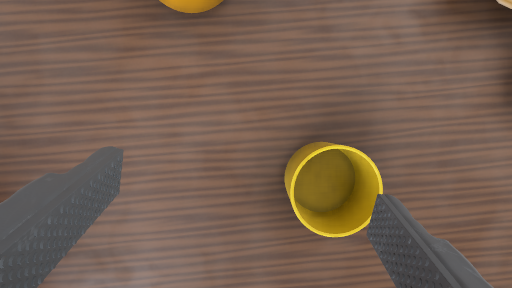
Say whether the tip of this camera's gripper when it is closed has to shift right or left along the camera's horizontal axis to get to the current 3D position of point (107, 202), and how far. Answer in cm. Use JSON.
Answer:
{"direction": "left", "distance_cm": 6.5}

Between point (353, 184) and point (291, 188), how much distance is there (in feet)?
0.266

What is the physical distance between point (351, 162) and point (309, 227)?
0.081 meters

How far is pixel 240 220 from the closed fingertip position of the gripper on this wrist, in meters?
0.162

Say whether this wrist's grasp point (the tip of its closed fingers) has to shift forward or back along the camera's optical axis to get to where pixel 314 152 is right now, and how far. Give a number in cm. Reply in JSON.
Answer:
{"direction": "forward", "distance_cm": 9.2}

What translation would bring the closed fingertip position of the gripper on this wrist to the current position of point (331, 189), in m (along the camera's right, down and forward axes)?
(0.070, 0.015, 0.148)

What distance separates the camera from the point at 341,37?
13.84 inches

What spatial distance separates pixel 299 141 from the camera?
1.176 ft

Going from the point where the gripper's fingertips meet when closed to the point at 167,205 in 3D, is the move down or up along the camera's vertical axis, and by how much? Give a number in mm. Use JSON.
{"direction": "down", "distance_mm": 29}

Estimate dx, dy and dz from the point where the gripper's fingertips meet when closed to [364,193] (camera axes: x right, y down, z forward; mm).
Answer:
(93, 16, 125)

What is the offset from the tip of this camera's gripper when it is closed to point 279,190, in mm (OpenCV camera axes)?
(25, 16, 155)

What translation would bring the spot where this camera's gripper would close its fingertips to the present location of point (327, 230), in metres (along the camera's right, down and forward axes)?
(0.059, 0.042, 0.106)

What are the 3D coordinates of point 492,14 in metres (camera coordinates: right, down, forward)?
(0.208, -0.114, 0.357)

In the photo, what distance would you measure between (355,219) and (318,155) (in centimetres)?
6.4

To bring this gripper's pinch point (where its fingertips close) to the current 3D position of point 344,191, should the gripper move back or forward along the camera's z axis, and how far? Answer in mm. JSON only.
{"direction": "forward", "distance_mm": 149}

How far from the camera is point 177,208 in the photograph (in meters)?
0.358

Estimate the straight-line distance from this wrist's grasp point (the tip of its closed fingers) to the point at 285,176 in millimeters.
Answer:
146

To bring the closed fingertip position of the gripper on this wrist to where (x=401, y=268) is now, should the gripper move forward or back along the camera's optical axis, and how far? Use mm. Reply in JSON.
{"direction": "back", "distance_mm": 42}

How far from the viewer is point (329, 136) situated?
360mm

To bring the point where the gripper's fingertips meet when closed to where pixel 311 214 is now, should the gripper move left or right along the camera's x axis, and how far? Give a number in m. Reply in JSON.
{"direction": "right", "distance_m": 0.051}
